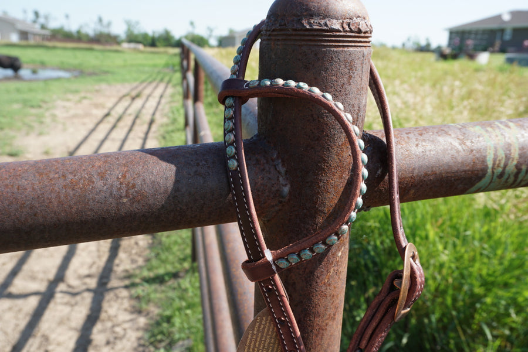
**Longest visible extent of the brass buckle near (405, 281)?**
2.1 inches.

